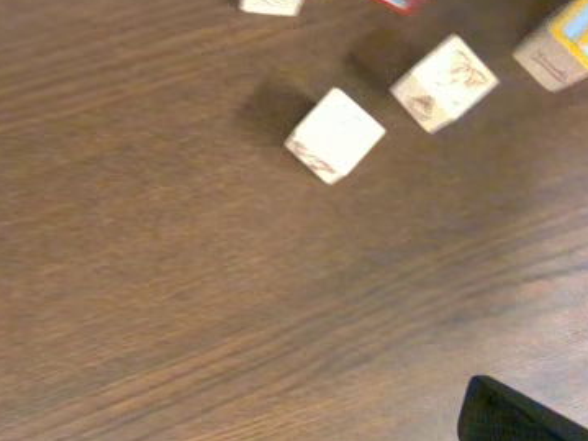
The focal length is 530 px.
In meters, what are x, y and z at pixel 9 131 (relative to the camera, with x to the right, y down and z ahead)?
(-0.149, -0.047, 0.258)

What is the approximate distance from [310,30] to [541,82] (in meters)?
0.127

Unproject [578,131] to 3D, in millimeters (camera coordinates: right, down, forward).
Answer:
(149, -47, 311)

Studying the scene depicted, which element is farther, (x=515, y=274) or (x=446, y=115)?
(x=515, y=274)

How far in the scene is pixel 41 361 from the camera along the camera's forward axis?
0.821ft

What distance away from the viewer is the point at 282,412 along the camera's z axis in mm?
269

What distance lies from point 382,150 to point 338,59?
0.054m

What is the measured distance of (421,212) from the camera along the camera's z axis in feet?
0.956

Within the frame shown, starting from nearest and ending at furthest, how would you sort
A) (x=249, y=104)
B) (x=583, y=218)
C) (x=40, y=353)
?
(x=40, y=353), (x=249, y=104), (x=583, y=218)

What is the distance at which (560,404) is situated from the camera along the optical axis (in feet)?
0.964

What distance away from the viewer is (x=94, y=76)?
10.59 inches

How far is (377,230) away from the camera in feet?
0.940

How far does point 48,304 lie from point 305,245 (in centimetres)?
13.5

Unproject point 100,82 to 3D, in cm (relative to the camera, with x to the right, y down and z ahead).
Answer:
(-10.2, -7.3, 26.9)

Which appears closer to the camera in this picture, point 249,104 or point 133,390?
point 133,390

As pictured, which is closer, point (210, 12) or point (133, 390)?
point (133, 390)

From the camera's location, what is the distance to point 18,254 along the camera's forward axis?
0.831 feet

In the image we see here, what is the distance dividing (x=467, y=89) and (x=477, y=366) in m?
0.138

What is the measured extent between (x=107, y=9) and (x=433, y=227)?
0.208m

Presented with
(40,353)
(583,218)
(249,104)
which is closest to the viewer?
(40,353)

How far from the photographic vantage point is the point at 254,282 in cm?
27.3

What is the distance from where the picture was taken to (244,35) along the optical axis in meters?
0.285

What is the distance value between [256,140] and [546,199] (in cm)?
15.5
